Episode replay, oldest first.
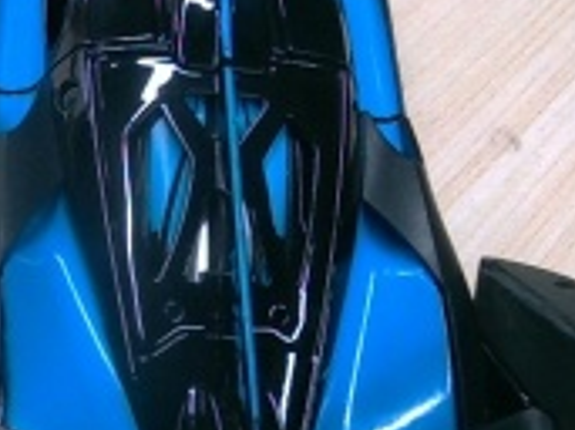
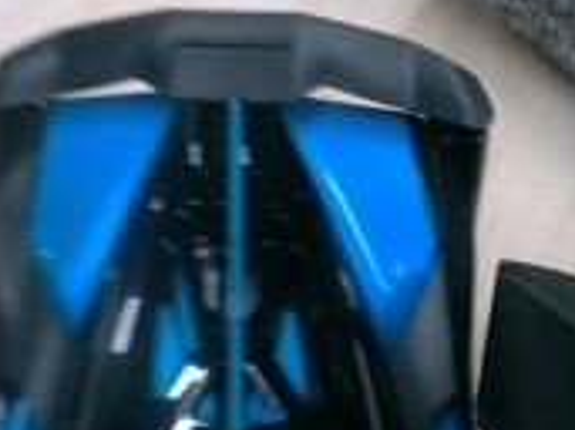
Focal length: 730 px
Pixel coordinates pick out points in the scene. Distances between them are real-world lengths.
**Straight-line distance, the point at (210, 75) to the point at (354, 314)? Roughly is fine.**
0.03 m.

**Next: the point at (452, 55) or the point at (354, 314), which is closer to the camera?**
The point at (354, 314).

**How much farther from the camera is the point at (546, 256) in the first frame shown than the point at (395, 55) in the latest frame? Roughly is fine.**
0.05 m.

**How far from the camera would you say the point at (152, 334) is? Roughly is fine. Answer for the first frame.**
0.07 m.

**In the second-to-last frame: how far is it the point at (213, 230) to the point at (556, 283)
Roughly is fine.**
0.04 m.

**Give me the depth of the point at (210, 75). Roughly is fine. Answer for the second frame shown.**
0.08 m.

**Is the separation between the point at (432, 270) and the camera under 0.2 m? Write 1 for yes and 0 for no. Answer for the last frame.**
1

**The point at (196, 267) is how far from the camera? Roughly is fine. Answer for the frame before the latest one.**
0.08 m.

